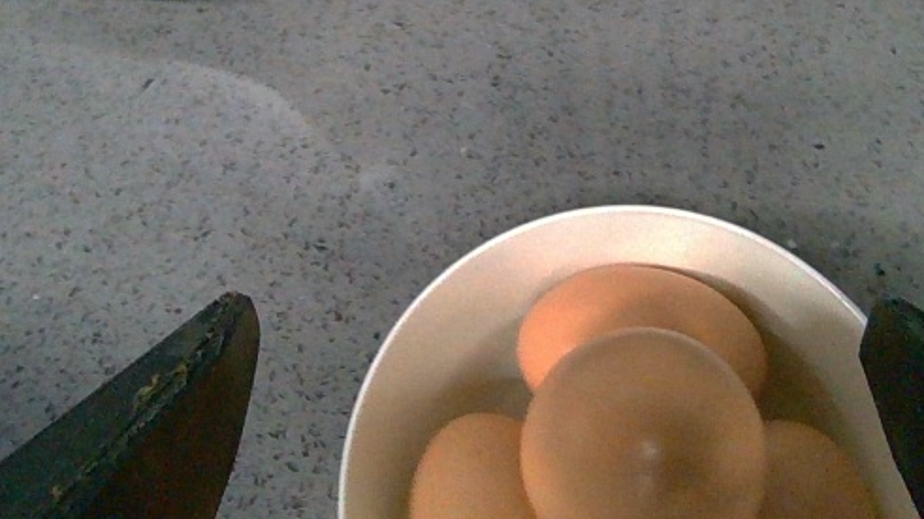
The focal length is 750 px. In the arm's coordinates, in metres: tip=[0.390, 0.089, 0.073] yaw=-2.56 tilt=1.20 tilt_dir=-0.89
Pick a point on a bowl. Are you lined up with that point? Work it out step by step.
Bowl: at (443, 365)
Going straight down, the gripper lands at: (575, 404)
Error right in the image ≈ -0.036 m
Error up in the image ≈ 0.026 m
Image right, in the arm's axes = (cos(yaw), sin(yaw)) = (cos(-2.56), sin(-2.56)) = (-0.836, -0.549)
Image up, in the arm's axes = (-sin(yaw), cos(yaw)) = (0.549, -0.836)
Move = error right × image right + error up × image up = -0.036 × (-0.836, -0.549) + 0.026 × (0.549, -0.836) = (0.044, -0.002) m
New position = tip + move = (0.390, 0.089) + (0.044, -0.002) = (0.434, 0.087) m
Length of the move = √(0.044² + (-0.002)²) = 0.044 m
Lined up (within 0.02 m)? 0.044 ≥ 0.02, so no
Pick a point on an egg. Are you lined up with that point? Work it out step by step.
Egg: at (644, 461)
Going straight down, the gripper lands at: (575, 404)
Error right in the image ≈ 0.011 m
Error up in the image ≈ -0.009 m
Image right, in the arm's axes = (cos(yaw), sin(yaw)) = (cos(-2.56), sin(-2.56)) = (-0.836, -0.549)
Image up, in the arm's axes = (-sin(yaw), cos(yaw)) = (0.549, -0.836)
Move = error right × image right + error up × image up = 0.011 × (-0.836, -0.549) + (-0.009) × (0.549, -0.836) = (-0.014, 0.001) m
New position = tip + move = (0.390, 0.089) + (-0.014, 0.001) = (0.376, 0.090) m
Length of the move = √((-0.014)² + 0.001²) = 0.014 m
Lined up (within 0.02 m)? 0.014 < 0.02, so yes
